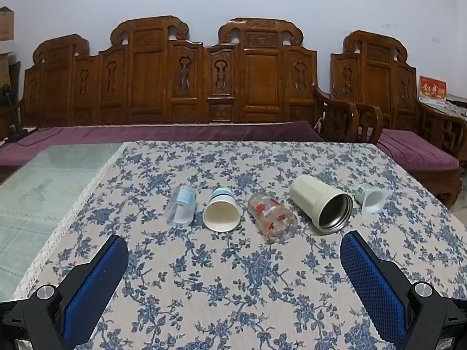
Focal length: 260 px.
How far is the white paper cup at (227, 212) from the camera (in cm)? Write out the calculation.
Actual span ≈ 6.9 cm
Edge pixels: (207, 203), (240, 218)
Span in pixels = √((240 - 207)² + (218 - 203)²) = 36 px
Depth = focal length · actual span / span in pixels = 260 · 6.9 / 36 = 49.8 cm
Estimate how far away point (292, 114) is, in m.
1.578
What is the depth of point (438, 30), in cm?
141.9
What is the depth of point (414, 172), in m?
1.069
